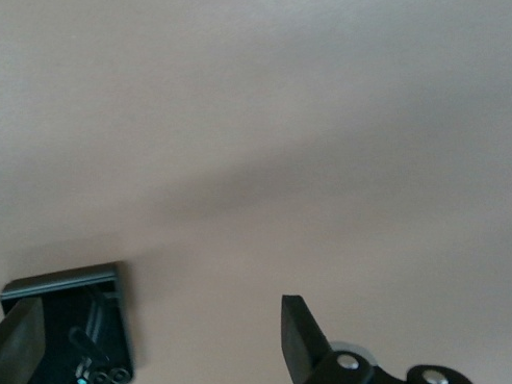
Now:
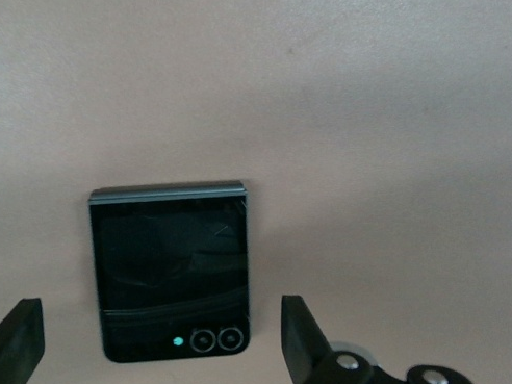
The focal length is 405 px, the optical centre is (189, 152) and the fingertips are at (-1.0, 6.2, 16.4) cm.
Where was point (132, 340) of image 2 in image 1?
out of view
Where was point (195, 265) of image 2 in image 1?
[86, 330]
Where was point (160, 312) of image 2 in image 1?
[65, 364]
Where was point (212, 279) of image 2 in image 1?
[100, 338]
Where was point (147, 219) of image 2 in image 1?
[46, 303]
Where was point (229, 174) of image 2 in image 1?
[108, 257]
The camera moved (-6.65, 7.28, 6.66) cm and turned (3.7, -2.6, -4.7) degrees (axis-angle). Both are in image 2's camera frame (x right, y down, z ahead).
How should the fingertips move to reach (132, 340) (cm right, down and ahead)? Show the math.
Same point in image 1: out of view, so can't triangulate
Estimated depth ≈ 18.8 cm
Right of the camera = (x − centre x) × depth ÷ focal length = (132 − 189) × 18.8 ÷ 405 = -2.6 cm
Down from the camera = (y − centre y) × depth ÷ focal length = (340 − 152) × 18.8 ÷ 405 = 8.7 cm
From the fingertips = (right, down, depth) − fingertips = (-2.6, 8.7, 18.8) − (-1.0, 6.2, 16.4) = (-1.6, 2.5, 2.4) cm
Between the fingers? no
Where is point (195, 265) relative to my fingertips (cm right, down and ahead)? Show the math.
Same point in image 1: (86, 330)
Lens distortion: small
Corrected for the turn = (86, 330) rotated by (-3.7, 2.6, 4.7) degrees = (87, 351)
Parallax in x = 87 − 195 = -108 px
Pixels from centre = 87 − 189 = -102 px
Depth = (focal length × move right − pixels from centre × move ahead) ÷ parallax = (405 × (-6.65) − (-102) × 6.66) ÷ (-108) = (-2693.25 − (-679.32)) ÷ (-108) = -2013.93 ÷ (-108) = 18.6 cm
Right of the camera = (x − centre x) × depth ÷ focal length = (195 − 189) × 18.6 ÷ 405 = 0.3 cm
Down from the camera = (y − centre y) × depth ÷ focal length = (265 − 152) × 18.6 ÷ 405 = 5.2 cm
From the fingertips = (right, down, depth) − fingertips = (0.3, 5.2, 18.6) − (-1.0, 6.2, 16.4) = (1.3, -1.0, 2.2) cm
Between the fingers? no
